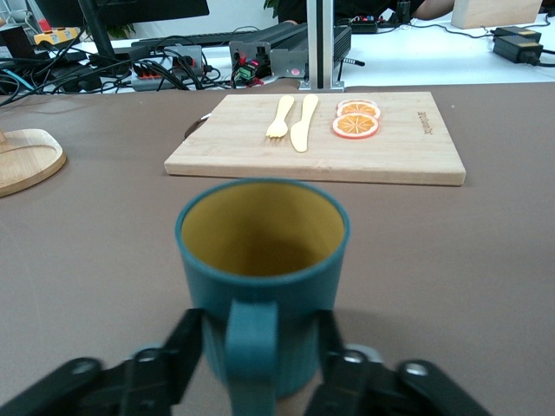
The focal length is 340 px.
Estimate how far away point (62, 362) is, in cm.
21.9
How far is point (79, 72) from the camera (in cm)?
78.6
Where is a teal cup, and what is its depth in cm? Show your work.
Pixel: (263, 240)
Endpoints: (250, 178), (300, 387)
Span in pixels = √((300 - 250)² + (387 - 178)²) = 215 px
True span ≈ 11.9 cm
Distance from the camera = focal length · true span / span in pixels = 340 · 11.9 / 215 = 18.8 cm
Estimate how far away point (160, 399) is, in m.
0.087
